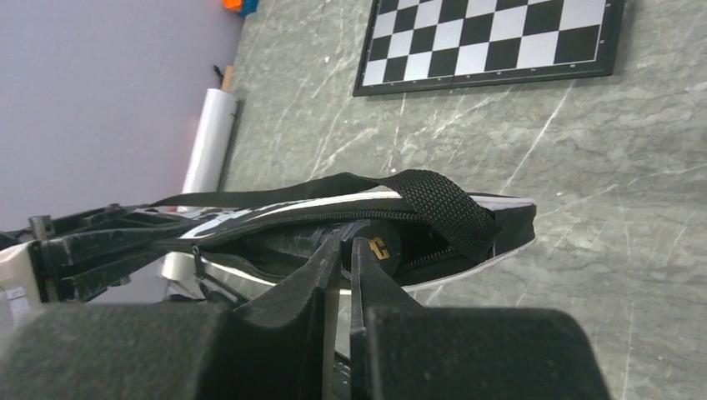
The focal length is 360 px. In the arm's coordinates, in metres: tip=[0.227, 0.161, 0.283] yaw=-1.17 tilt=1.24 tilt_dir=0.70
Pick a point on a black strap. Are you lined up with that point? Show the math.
Black strap: pixel (463, 221)
Where the gripper would land if it went straight down: (538, 272)
Gap right in the picture ≈ 0.040 m (measured in the arm's xy plane; from this camera angle, the point appears left of the landing spot)
Gap up in the picture ≈ 0.008 m
Picture right, in the arm's axes = (cos(yaw), sin(yaw)) = (cos(-1.17), sin(-1.17)) = (0.390, -0.921)
Picture up, in the arm's axes = (-sin(yaw), cos(yaw)) = (0.921, 0.390)
Move = gap right * picture right + gap up * picture up = 0.040 * (0.390, -0.921) + 0.008 * (0.921, 0.390) = (0.023, -0.034) m
Goal = tip + move = (0.227, 0.161) + (0.023, -0.034) = (0.250, 0.127) m
Distance to move = sqrt(0.023^2 + (-0.034)^2) = 0.041 m
Lined up (within 0.02 m)? 0.041 >= 0.02, so no
